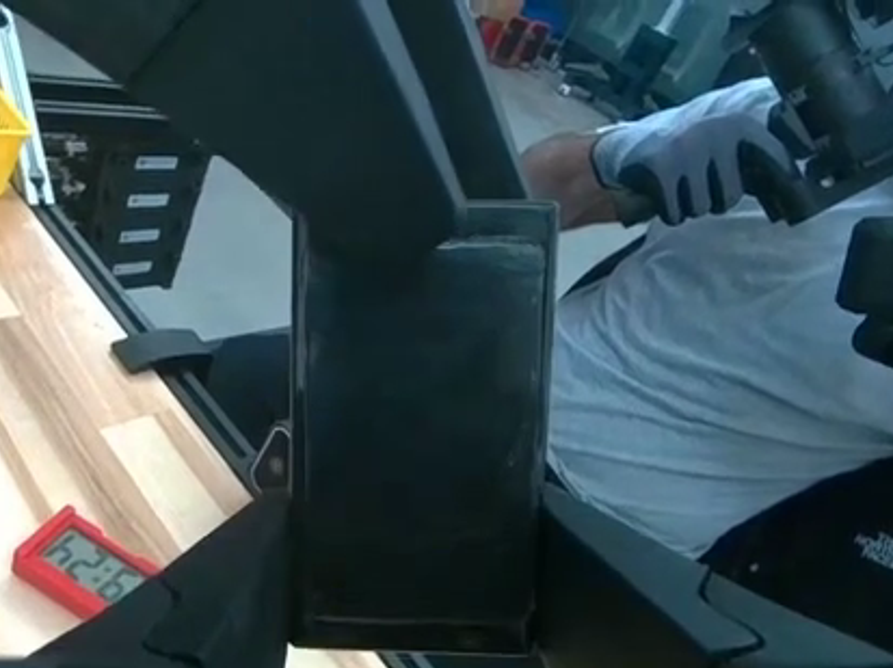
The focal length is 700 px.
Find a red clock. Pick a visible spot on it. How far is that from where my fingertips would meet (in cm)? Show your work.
Where the fingertips would meet: pixel (415, 518), depth ≈ 11.0 cm
Red clock: pixel (74, 565), depth ≈ 30.8 cm
Ahead = object depth − fingertip depth = 30.8 − 11.0 = 19.8 cm
Right of the fingertips ≈ -13.2 cm
Down from the fingertips ≈ 5.5 cm
Distance = √(ahead² + right² + down²) = √(19.8² + (-13.2)² + 5.5²) = 24.4 cm
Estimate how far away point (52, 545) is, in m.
0.31
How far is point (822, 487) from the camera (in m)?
0.75
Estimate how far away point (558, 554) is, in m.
0.09
